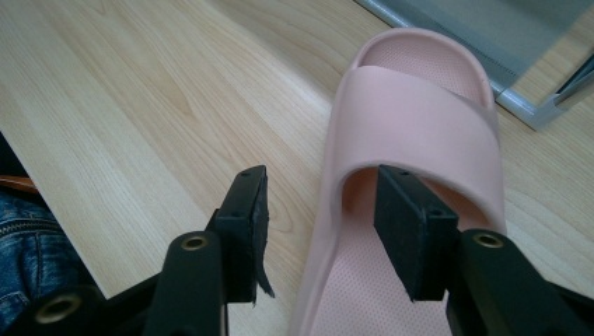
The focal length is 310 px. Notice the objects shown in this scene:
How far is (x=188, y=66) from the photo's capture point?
0.25 metres

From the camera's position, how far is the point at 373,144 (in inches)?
5.22

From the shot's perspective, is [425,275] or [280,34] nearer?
[425,275]

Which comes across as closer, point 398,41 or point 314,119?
point 398,41

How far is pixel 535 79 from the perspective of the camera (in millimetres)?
220

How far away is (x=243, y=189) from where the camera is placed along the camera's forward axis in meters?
0.09

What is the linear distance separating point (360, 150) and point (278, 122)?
0.10 meters

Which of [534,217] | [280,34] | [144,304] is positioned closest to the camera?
[144,304]

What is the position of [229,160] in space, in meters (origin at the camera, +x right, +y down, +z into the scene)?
(-0.048, -0.006, 0.220)

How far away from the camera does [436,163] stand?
4.92 inches

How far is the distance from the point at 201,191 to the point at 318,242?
94 millimetres

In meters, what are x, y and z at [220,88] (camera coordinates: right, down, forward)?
(-0.059, -0.063, 0.240)

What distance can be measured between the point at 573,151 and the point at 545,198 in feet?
0.13

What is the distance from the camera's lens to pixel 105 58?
0.26 metres

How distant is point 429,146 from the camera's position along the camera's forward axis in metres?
0.13

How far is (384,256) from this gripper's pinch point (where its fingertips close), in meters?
0.08

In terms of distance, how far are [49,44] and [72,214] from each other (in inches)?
6.48

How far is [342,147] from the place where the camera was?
146mm

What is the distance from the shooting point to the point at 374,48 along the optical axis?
196 millimetres

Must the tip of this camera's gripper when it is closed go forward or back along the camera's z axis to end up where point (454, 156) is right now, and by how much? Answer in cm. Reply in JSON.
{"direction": "forward", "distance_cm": 1.8}

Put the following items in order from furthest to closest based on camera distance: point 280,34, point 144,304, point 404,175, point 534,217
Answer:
point 280,34 → point 534,217 → point 404,175 → point 144,304

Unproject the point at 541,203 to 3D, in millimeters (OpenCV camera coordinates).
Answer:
(158, 22, 193)

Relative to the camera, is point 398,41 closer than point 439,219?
No

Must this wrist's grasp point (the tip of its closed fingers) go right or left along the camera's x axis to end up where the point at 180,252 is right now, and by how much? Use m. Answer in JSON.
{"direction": "left", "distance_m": 0.034}

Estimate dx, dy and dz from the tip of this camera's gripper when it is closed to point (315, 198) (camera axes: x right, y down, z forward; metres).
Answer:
(0.005, 0.011, 0.094)

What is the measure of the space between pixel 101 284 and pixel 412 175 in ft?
0.68
